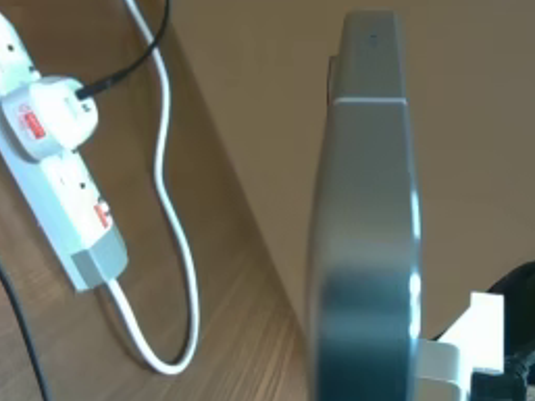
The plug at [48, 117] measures 2.2 inches across.
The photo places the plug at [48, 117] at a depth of 17.0 inches.
